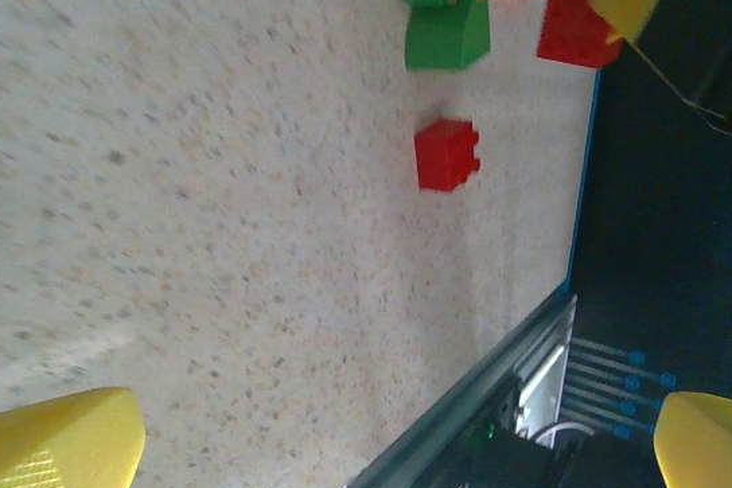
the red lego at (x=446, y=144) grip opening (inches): 1.3
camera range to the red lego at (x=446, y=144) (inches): 10.6
